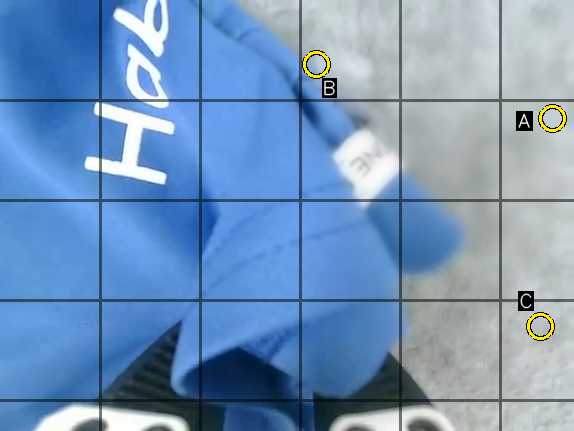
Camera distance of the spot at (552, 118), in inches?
5.8
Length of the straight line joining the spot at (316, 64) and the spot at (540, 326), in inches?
6.1
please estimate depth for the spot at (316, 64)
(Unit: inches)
4.8
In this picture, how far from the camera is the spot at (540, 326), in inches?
7.3
